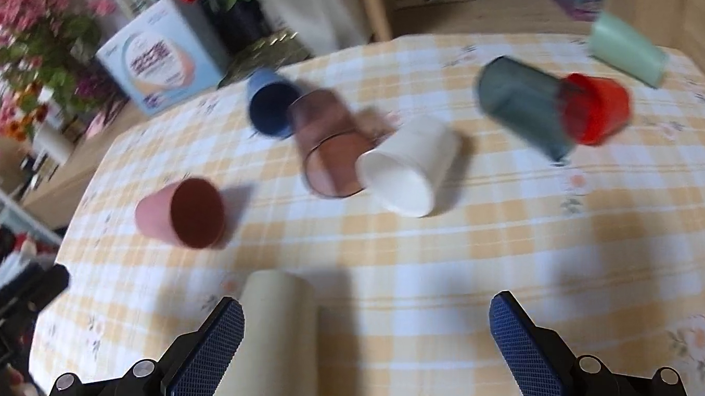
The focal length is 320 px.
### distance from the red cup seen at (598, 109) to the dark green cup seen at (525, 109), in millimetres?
About 70 mm

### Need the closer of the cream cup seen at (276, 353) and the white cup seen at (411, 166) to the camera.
The cream cup

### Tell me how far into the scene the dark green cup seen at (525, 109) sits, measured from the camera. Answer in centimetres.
About 23.8 cm

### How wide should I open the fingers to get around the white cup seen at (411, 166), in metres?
About 0.060 m

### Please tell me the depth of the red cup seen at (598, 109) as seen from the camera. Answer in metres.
About 0.211 m

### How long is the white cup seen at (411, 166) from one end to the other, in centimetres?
About 8.4 cm

